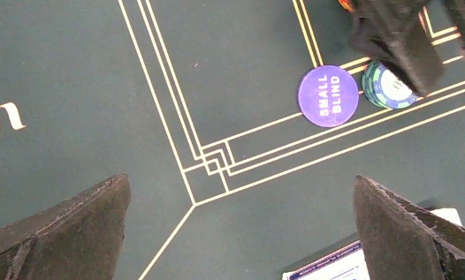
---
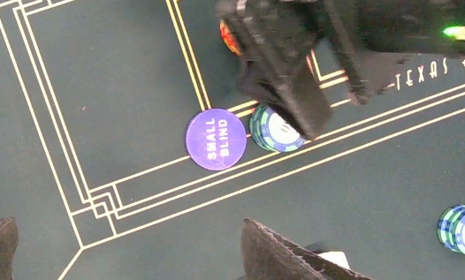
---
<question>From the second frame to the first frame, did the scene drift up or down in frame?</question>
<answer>up</answer>
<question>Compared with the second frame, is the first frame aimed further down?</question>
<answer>yes</answer>
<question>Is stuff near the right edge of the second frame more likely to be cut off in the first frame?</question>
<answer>yes</answer>
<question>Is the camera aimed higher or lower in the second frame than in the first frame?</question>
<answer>higher</answer>
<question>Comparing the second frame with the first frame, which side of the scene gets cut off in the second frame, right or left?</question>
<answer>left</answer>
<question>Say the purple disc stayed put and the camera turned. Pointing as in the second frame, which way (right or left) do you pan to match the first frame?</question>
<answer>left</answer>
